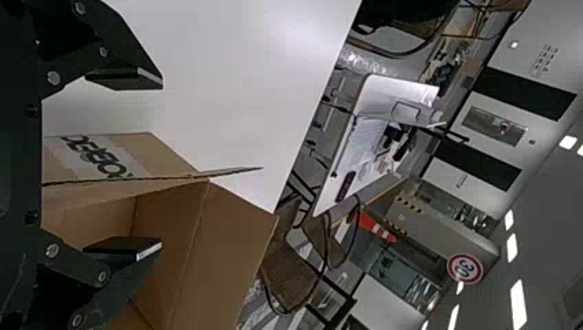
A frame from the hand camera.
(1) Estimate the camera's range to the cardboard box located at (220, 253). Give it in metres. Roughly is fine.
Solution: ~0.28 metres
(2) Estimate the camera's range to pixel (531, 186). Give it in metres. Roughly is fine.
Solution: ~7.53 metres
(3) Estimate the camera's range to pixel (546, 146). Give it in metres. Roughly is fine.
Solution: ~7.60 metres
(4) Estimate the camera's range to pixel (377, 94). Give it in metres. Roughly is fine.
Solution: ~1.11 metres
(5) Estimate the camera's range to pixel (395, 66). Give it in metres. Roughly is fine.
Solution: ~3.43 metres
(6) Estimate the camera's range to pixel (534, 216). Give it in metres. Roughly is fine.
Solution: ~6.02 metres
